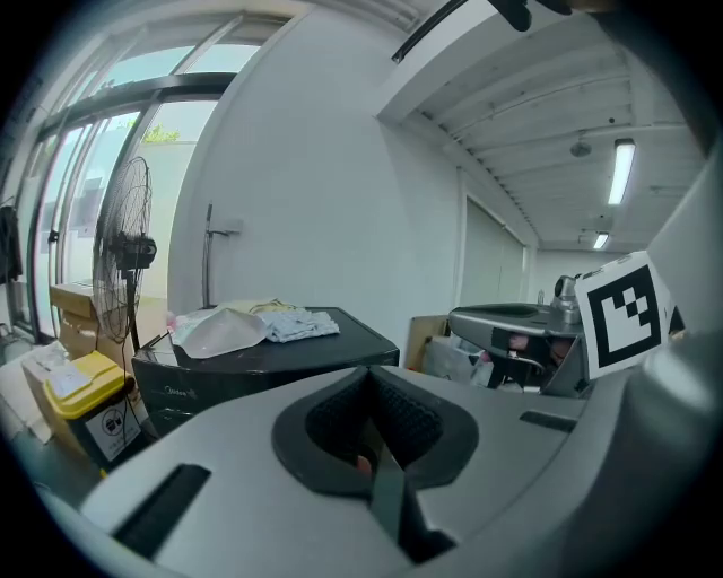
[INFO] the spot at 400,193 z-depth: 1.26 metres
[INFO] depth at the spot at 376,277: 1.24 metres
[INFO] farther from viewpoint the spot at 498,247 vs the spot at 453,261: the spot at 498,247
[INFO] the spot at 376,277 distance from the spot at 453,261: 1.02 metres
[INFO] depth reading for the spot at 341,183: 1.01 metres
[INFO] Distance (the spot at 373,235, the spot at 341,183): 0.41 metres
